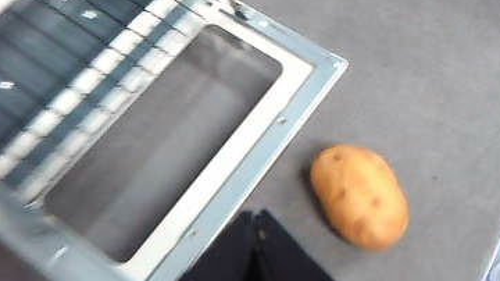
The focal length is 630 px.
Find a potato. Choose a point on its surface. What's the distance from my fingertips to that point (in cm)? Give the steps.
Where the fingertips would meet: at (258, 255), depth ≈ 12.3 cm
Potato: at (356, 185), depth ≈ 50.1 cm
Ahead = object depth − fingertip depth = 50.1 − 12.3 = 37.8 cm
Right of the fingertips ≈ 8.0 cm
Down from the fingertips ≈ 3.5 cm
Distance = √(ahead² + right² + down²) = √(37.8² + 8.0² + 3.5²) = 38.8 cm
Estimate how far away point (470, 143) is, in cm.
57.5
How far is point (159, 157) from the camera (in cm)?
54.9
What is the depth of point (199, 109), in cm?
57.4
